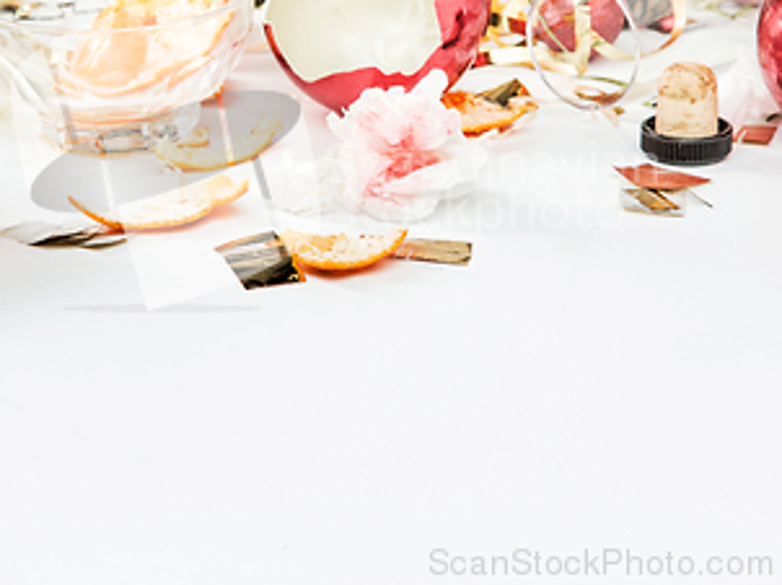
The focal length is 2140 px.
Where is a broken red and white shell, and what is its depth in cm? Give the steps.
Position in the image: (368, 16)
Edge pixels: (265, 6), (485, 22)
Size in the image = √((485 − 265)² + (22 − 6)²) = 221 px
True size ≈ 7.4 cm
Distance from the camera = focal length × true size ÷ size in the image = 2140 × 7.4 ÷ 221 = 71.7 cm
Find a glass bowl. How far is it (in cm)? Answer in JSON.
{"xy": [115, 40], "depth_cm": 67.3}
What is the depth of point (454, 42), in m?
0.702
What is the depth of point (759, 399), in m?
0.565
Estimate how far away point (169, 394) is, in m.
0.565
